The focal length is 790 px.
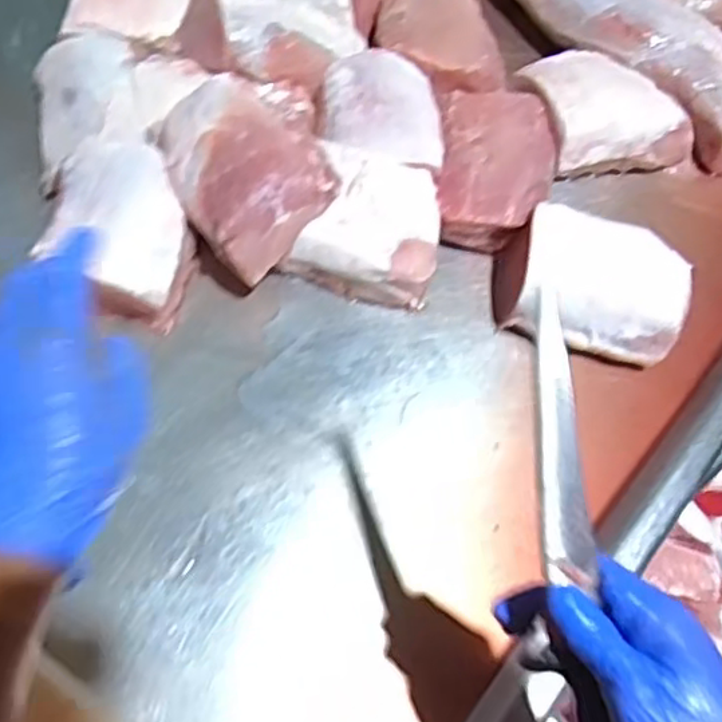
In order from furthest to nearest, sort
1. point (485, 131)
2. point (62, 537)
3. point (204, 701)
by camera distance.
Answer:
point (485, 131) → point (204, 701) → point (62, 537)

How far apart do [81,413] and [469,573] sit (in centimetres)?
36.4

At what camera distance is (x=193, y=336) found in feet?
2.316

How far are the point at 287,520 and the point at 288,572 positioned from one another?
0.041m

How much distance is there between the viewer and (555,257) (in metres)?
0.674

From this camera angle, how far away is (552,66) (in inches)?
31.56

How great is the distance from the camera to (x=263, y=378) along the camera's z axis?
0.686m

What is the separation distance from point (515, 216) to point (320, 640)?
0.396 m

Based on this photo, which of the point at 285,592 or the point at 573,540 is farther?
the point at 285,592

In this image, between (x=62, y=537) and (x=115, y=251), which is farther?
(x=115, y=251)

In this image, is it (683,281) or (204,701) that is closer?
(204,701)

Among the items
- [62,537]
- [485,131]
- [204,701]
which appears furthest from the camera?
[485,131]

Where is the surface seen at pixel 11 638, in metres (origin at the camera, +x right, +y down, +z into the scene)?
(-0.143, 0.113, 0.315)

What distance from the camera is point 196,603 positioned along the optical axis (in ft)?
1.956

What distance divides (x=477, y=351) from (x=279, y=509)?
0.222 metres

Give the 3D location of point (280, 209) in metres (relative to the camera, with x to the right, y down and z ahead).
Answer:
(-0.068, -0.127, 0.663)

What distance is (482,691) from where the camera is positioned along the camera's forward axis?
1.876 feet

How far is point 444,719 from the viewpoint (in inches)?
22.27

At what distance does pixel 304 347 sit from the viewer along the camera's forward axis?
2.302 ft

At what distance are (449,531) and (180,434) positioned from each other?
236mm

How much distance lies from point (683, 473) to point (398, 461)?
22.6 cm

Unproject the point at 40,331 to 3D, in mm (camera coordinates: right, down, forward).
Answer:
(-154, -14, 372)

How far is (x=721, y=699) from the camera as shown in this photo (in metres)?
0.357
